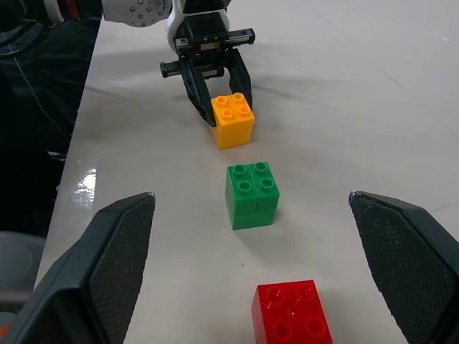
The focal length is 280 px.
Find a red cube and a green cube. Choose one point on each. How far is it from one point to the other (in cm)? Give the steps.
Red cube: at (287, 312), depth ≈ 13.8 cm
Green cube: at (268, 193), depth ≈ 18.9 cm
Difference in the image plane ≈ 5.5 cm
Depth difference = 18.9 − 13.8 = 5.1 cm
Total distance = √(difference in the image plane² + depth difference²) = √(5.5² + 5.1²) = 7.5 cm
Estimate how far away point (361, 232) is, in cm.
9.6
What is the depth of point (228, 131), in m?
0.251
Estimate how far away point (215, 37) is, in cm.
26.2
